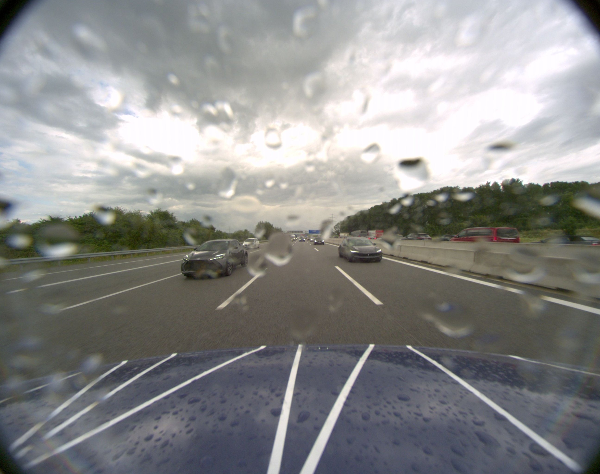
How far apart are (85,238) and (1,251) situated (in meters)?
8.79

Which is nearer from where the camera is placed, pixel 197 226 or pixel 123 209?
pixel 123 209

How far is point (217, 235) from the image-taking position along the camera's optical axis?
68215 mm

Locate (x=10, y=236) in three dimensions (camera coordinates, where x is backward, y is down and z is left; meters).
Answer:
(-22.00, -0.28, 30.39)

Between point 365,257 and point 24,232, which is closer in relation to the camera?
point 365,257

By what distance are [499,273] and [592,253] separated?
4599mm

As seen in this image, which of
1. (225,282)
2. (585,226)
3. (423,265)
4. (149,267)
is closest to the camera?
(225,282)

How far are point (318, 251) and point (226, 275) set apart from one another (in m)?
14.8

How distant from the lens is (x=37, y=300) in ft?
20.7

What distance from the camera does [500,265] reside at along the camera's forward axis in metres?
6.95

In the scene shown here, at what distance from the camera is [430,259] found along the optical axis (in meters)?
10.6

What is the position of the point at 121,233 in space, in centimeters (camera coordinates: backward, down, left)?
(-3159, -93, 2693)

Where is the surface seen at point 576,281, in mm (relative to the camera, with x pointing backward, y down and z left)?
(-4983, 1003, -6499)

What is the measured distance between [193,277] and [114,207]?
1514 inches

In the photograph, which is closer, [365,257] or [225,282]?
[225,282]

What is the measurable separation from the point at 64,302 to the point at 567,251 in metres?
18.0

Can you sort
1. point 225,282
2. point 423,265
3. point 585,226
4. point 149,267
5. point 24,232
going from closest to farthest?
point 225,282
point 423,265
point 149,267
point 24,232
point 585,226

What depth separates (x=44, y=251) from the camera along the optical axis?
22936 mm

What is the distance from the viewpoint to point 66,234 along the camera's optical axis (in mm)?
27869

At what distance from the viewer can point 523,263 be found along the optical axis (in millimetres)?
6209

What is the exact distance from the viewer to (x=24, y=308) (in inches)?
219

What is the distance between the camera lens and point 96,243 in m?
29.1

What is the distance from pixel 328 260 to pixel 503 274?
8.84 metres
